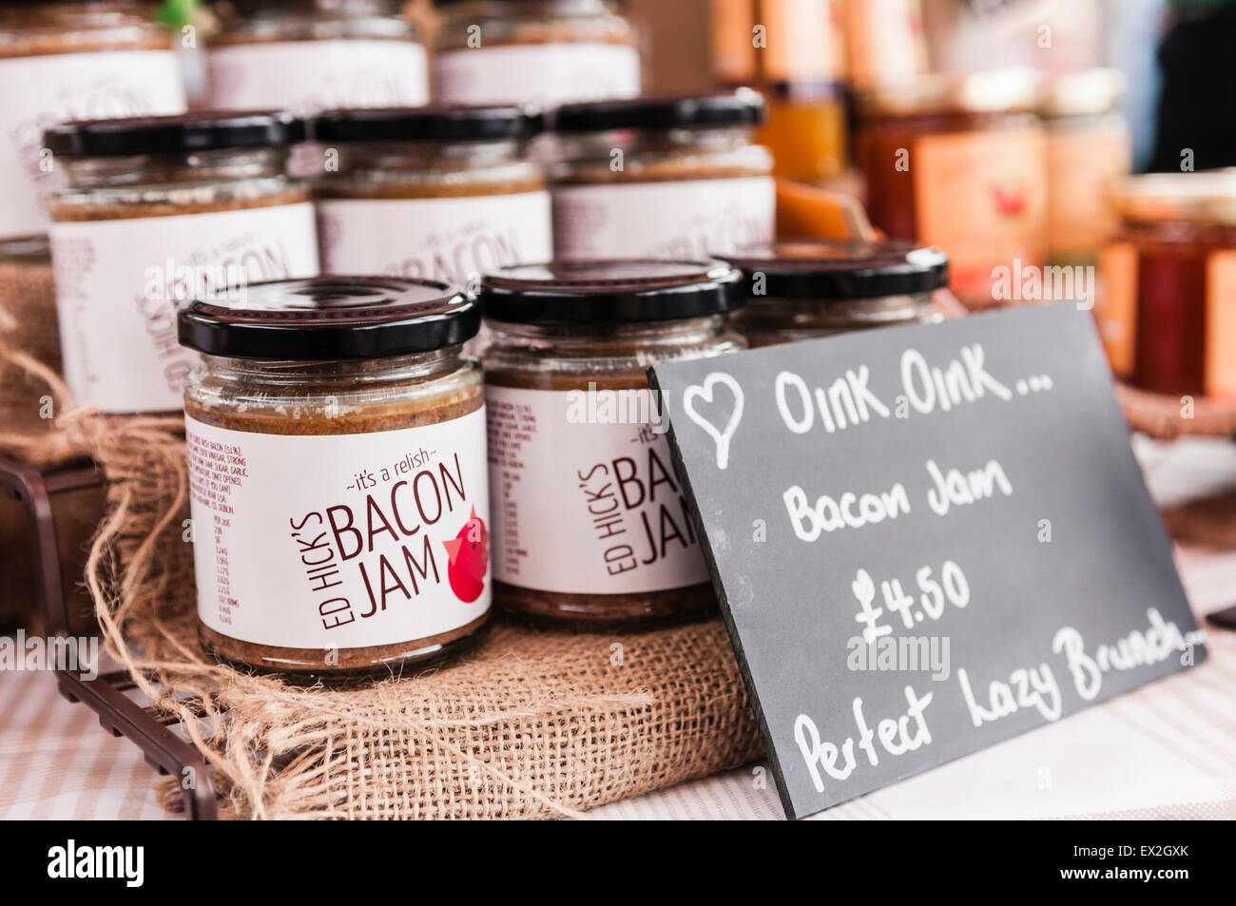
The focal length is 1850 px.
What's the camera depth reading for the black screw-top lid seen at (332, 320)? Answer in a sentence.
Seen from the camera, the black screw-top lid seen at (332, 320) lies at a depth of 40.1 cm.
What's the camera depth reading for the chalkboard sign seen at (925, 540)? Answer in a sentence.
Seen from the camera, the chalkboard sign seen at (925, 540) lies at a depth of 45.5 cm.
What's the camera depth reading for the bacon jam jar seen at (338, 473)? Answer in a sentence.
Seen from the camera, the bacon jam jar seen at (338, 473) lies at a depth of 41.0 cm.
